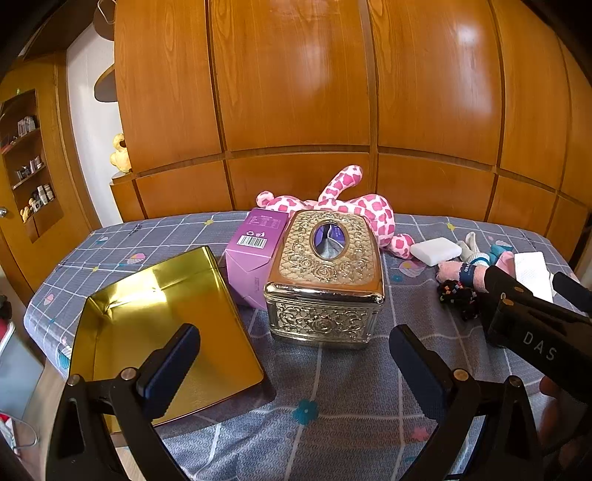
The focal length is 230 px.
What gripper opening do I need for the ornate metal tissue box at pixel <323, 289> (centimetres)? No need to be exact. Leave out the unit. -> 11
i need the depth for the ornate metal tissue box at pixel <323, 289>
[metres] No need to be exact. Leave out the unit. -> 0.21
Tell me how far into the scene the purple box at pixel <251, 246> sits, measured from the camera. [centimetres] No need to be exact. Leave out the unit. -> 28
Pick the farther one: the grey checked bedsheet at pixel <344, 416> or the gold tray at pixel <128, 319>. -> gold tray
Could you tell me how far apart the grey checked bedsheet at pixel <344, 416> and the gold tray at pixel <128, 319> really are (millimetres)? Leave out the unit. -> 368
